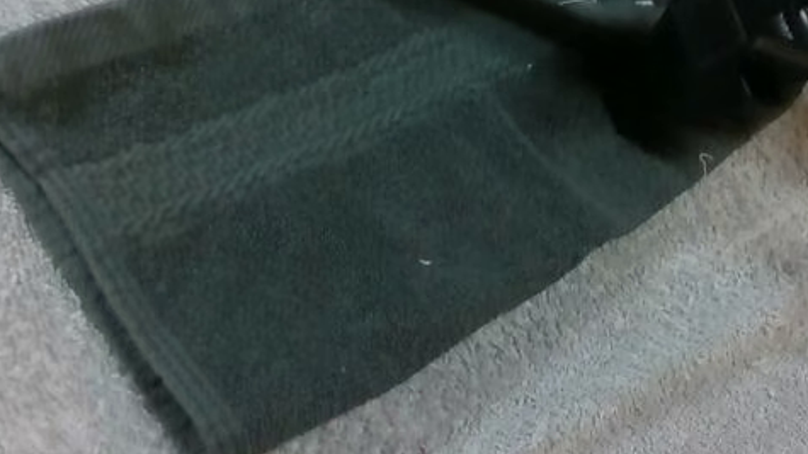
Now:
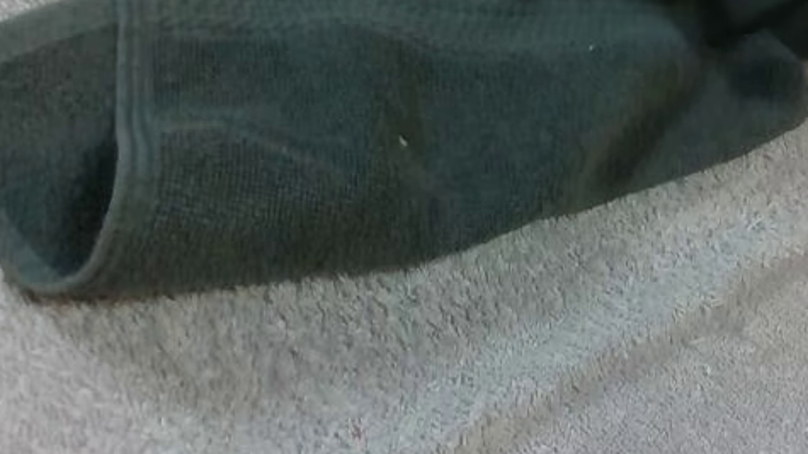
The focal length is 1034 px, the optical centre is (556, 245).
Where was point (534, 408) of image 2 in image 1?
[597, 431]
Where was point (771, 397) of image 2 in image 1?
out of view
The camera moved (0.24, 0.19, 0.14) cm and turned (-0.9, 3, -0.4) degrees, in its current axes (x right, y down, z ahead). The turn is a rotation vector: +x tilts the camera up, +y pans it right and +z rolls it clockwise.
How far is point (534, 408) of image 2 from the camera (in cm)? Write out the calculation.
Same point in image 1: (597, 431)
Lens distortion: small
Without the rotation = (597, 431) rotated by (0.9, -3, 0.4) degrees = (542, 414)
Shift in x = 542 − 534 = 8 px, too small to triangulate
Estimated depth ≈ 32.8 cm
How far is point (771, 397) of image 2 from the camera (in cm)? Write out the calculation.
Same point in image 1: out of view, so can't triangulate
Estimated depth ≈ 38.4 cm
